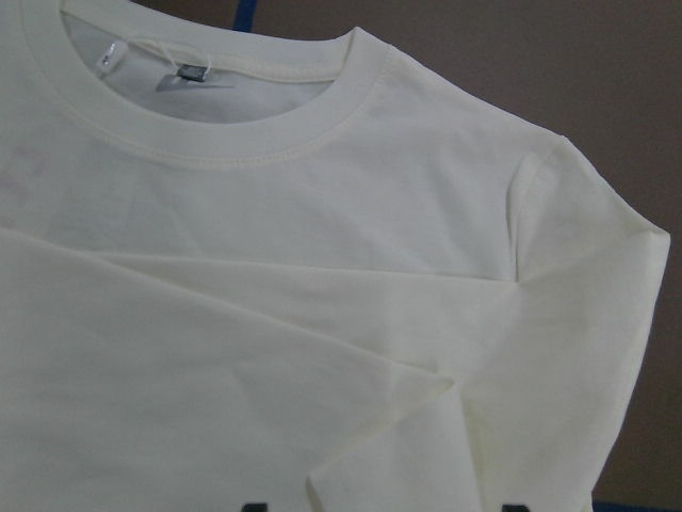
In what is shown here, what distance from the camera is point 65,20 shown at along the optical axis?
0.860 ft

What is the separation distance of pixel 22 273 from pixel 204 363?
0.090 metres

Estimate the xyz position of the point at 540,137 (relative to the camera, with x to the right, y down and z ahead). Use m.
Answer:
(0.117, -0.069, 0.292)

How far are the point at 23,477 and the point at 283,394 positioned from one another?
10.5cm

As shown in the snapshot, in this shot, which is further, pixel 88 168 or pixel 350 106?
pixel 350 106

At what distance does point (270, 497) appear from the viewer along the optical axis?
204 mm

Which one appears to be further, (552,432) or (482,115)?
(482,115)

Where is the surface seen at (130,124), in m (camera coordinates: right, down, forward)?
(-0.108, -0.066, 0.250)

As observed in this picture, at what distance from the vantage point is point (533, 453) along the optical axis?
0.713ft

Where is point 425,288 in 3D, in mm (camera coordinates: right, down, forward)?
(42, 17, 250)

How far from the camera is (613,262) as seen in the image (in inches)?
8.85

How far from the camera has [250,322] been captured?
0.228 m

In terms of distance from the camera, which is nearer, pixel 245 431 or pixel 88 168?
pixel 245 431

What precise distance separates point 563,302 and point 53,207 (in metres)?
0.244

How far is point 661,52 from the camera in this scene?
33.3cm

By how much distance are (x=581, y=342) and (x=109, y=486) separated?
20.7 centimetres

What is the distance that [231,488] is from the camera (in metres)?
0.203

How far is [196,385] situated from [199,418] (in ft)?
0.046

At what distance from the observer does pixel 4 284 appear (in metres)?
0.215

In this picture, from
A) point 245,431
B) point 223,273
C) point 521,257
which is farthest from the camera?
point 521,257

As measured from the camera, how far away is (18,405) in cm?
19.9

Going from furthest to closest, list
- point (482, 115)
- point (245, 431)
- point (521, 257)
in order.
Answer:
point (482, 115), point (521, 257), point (245, 431)

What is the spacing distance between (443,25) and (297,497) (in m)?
0.278
